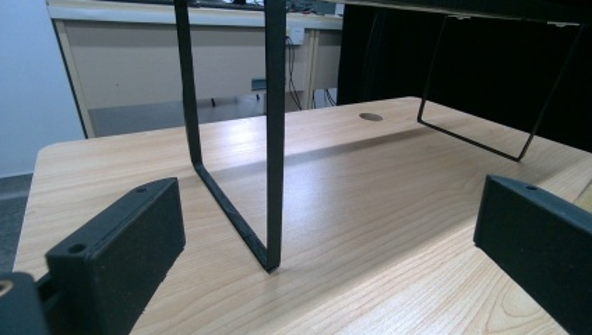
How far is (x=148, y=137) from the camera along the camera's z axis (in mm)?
426

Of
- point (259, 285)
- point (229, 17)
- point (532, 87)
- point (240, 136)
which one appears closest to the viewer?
point (259, 285)

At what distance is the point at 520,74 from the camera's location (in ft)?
2.676

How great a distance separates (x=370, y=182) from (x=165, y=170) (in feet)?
0.777

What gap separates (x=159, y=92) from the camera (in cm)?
107.8

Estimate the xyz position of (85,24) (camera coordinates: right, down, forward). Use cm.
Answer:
(-62.4, -42.6, 89.5)

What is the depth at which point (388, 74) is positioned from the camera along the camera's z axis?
115.6 centimetres

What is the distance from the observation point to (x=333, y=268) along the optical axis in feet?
0.747

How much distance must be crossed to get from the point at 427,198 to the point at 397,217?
5.7 cm

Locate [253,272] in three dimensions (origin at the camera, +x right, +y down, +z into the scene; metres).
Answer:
(-0.030, 0.078, 0.221)

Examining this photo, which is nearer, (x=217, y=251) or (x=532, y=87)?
(x=217, y=251)

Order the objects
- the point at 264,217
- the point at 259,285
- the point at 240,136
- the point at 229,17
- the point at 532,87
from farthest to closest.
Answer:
the point at 229,17 → the point at 532,87 → the point at 240,136 → the point at 264,217 → the point at 259,285

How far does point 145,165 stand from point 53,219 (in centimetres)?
11.2

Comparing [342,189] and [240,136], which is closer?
[342,189]

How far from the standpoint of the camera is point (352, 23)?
1.284 m

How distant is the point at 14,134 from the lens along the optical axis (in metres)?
1.192

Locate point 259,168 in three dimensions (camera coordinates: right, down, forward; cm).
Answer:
(-4.3, 0.2, 36.9)

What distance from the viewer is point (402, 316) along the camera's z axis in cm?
19.2

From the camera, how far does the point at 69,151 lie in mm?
372

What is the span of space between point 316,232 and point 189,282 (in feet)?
0.364

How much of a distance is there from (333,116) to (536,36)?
2.111ft

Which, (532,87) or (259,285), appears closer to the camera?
(259,285)

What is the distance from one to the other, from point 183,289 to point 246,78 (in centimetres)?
114.8
